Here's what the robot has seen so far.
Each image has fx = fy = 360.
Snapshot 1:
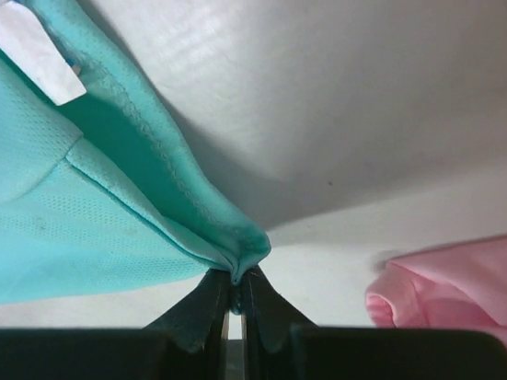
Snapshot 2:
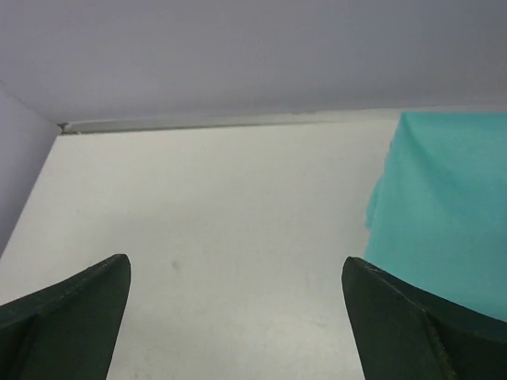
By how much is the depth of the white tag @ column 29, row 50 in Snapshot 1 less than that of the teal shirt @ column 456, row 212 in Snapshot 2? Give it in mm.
248 millimetres.
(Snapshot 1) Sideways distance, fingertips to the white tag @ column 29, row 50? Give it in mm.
Left 55 millimetres.
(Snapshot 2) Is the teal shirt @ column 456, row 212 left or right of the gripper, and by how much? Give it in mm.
Right 208 millimetres.
